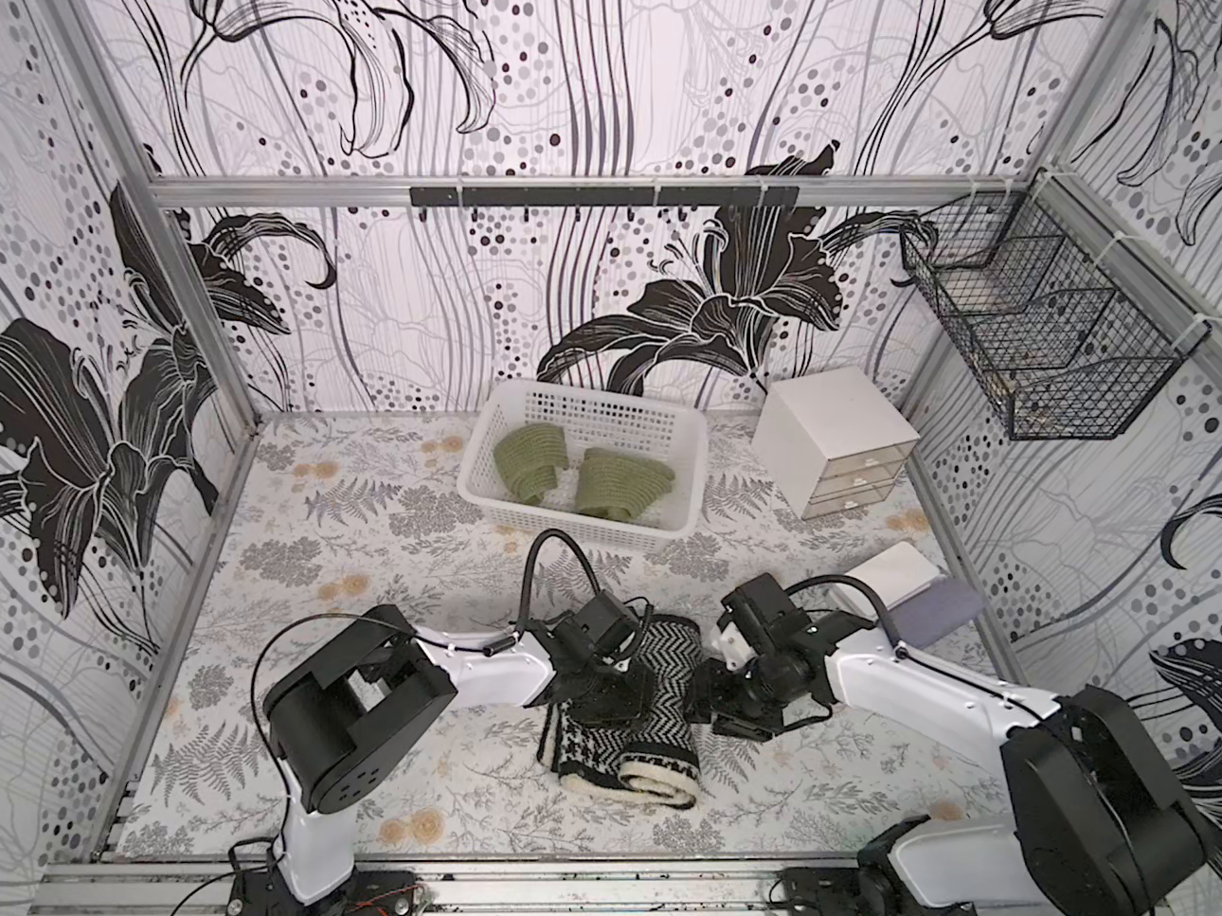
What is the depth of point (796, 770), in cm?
84.4
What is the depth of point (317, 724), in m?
0.496
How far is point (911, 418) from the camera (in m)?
1.245
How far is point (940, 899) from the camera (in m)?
0.604
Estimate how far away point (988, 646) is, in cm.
97.0
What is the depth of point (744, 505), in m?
1.110
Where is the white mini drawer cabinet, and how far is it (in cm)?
(832, 441), 99.9 cm
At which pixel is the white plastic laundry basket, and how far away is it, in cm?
(637, 464), 105.3 cm
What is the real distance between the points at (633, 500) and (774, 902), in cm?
52.1
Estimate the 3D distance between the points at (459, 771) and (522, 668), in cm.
31.3
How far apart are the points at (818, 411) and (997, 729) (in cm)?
64.2
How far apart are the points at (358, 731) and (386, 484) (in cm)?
68.5
